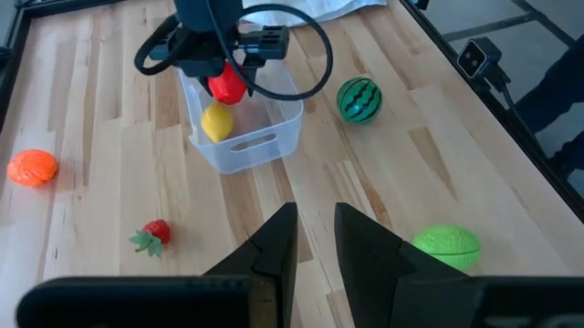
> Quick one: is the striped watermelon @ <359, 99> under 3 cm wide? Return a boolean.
False
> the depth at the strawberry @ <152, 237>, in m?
0.331 m.
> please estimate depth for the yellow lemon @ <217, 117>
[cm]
38.1 cm.
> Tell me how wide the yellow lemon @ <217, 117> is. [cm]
4.2 cm.
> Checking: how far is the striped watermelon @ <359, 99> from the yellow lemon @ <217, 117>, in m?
0.189 m.
